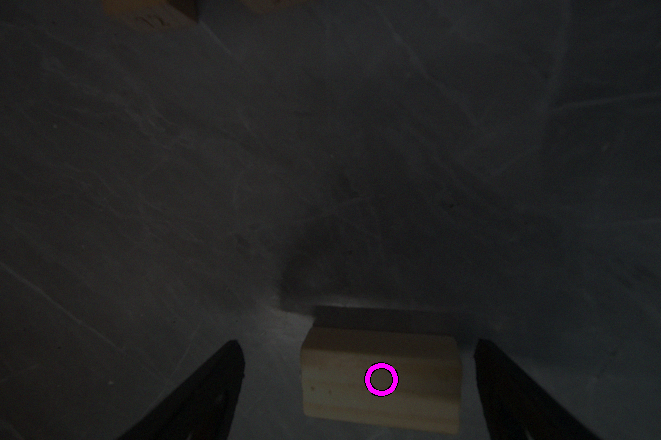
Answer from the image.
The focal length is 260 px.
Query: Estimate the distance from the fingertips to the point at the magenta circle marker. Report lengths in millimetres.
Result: Roughly 12 millimeters.
